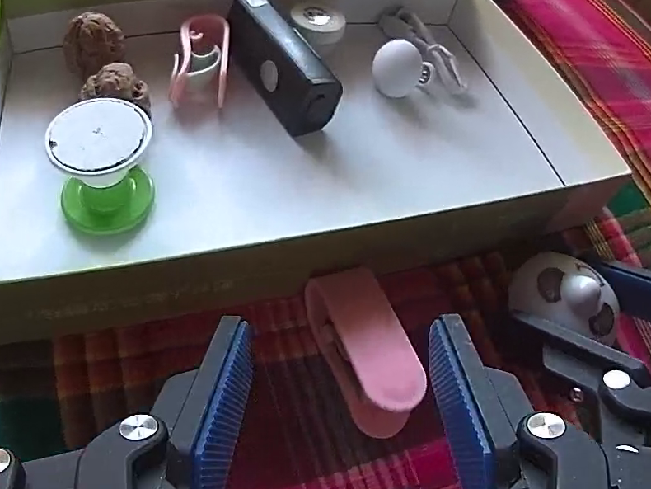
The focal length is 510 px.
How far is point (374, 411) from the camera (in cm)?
12.6
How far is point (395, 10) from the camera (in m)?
0.260
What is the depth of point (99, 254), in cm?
15.0
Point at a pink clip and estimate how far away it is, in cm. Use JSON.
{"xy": [368, 351], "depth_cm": 13.2}
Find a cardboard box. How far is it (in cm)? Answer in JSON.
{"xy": [432, 176], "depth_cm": 20.4}
